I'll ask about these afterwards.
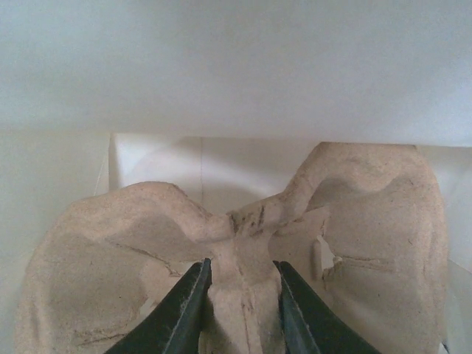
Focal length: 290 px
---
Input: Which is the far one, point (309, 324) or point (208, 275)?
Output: Between point (309, 324) and point (208, 275), the greater distance from the camera belongs to point (208, 275).
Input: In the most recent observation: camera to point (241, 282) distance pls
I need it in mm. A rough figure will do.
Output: The depth of point (241, 282) is 74 mm.
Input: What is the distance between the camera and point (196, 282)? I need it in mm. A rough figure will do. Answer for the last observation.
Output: Looking through the camera, point (196, 282) is about 80 mm away.
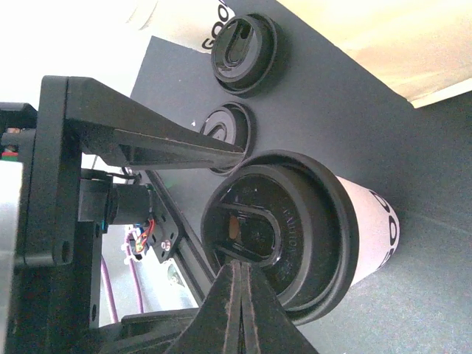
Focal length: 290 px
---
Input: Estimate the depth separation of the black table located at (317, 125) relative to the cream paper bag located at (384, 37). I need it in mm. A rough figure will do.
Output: From the camera, the black table located at (317, 125) is more distant than the cream paper bag located at (384, 37) by 143 mm.
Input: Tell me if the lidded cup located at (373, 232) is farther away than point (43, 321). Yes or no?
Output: Yes.
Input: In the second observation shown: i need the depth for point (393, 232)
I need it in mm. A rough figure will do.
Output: Point (393, 232) appears at a camera distance of 188 mm.
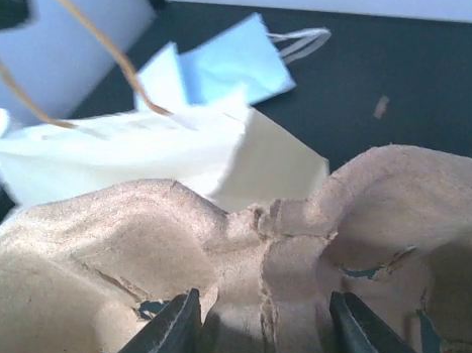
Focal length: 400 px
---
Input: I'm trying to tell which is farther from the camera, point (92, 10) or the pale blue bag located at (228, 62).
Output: Of point (92, 10) and the pale blue bag located at (228, 62), the more distant from the viewpoint is point (92, 10).
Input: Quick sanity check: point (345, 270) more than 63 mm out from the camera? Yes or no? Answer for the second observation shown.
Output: Yes.
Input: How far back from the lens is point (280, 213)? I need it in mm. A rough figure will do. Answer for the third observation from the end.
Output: The depth of point (280, 213) is 83 mm.
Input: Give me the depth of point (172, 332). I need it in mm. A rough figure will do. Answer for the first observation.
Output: The estimated depth of point (172, 332) from the camera is 59 mm.
